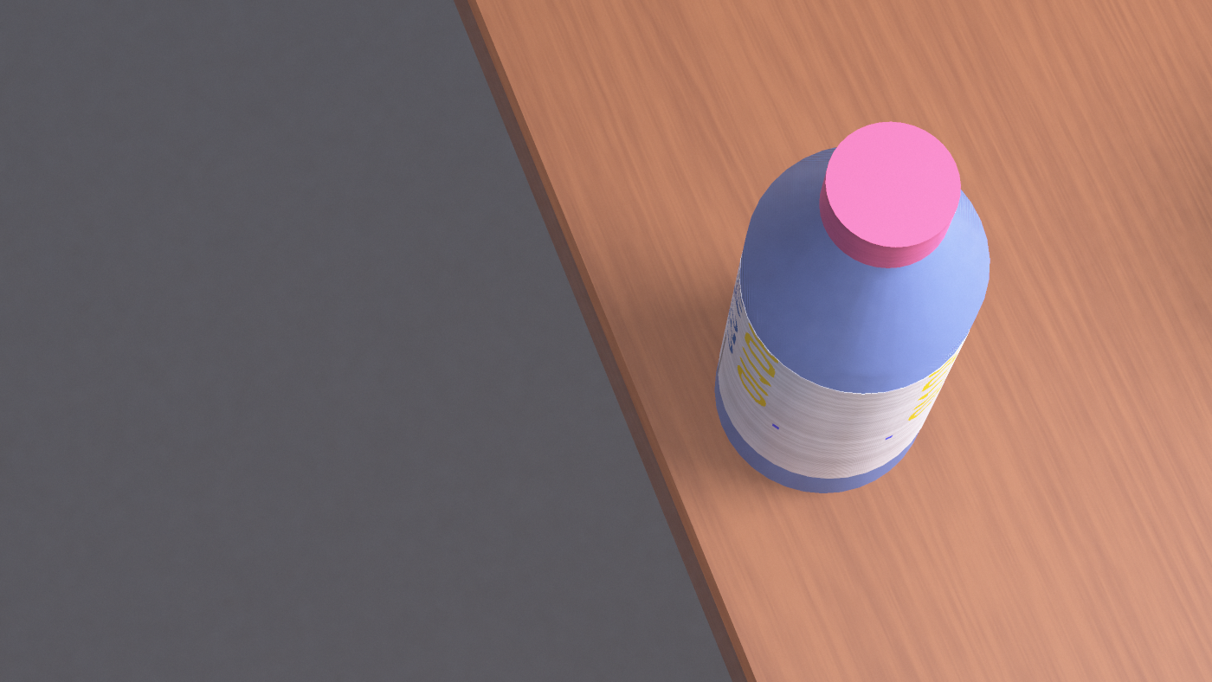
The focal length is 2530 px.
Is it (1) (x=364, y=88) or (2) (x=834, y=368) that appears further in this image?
(1) (x=364, y=88)

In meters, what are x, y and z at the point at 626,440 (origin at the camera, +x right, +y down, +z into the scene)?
(0.012, 0.060, 1.507)

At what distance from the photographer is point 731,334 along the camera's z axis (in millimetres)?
641

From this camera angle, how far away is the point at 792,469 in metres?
0.67

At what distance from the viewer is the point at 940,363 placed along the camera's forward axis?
0.60 metres

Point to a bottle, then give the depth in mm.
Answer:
(849, 309), 579 mm

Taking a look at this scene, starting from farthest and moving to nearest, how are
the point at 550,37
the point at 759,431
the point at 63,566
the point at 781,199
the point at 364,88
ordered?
the point at 364,88 > the point at 63,566 > the point at 550,37 > the point at 759,431 > the point at 781,199

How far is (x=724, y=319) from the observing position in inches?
27.76

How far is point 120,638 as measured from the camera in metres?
1.46

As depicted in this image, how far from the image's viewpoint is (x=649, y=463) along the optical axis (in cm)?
70.8

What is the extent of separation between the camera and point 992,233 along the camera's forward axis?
716 millimetres

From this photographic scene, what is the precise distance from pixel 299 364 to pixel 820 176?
0.96 meters

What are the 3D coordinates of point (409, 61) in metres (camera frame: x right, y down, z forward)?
(-0.123, -0.176, 1.584)

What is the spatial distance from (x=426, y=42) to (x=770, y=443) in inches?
37.88

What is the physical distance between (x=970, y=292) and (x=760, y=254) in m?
0.05

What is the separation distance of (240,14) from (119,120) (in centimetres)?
10.2

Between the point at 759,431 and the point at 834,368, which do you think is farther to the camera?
the point at 759,431

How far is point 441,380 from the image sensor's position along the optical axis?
151.6cm
